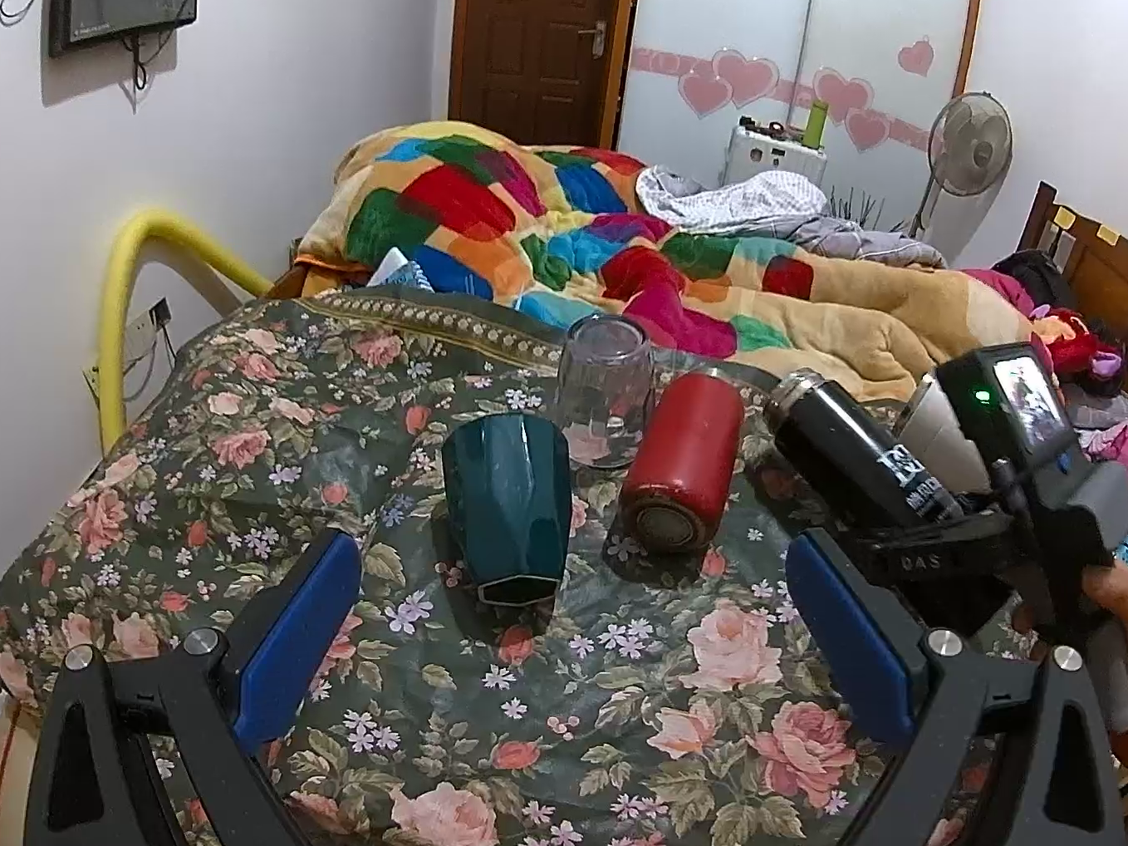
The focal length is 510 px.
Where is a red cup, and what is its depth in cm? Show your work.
Location: (684, 464)
Opposite edges: (637, 450), (731, 478)
Apparent size = √((731 − 637)² + (478 − 450)²) = 98 px
True size ≈ 5.7 cm
Depth = focal length × true size / apparent size = 510 × 5.7 / 98 = 29.7 cm
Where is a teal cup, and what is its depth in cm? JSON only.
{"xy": [511, 510], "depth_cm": 24.0}
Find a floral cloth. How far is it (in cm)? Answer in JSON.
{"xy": [490, 751], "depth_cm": 19.2}
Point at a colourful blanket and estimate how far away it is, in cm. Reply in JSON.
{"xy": [573, 228], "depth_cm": 87.8}
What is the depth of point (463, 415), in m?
0.372
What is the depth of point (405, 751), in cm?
18.7
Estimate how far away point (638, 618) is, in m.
0.257
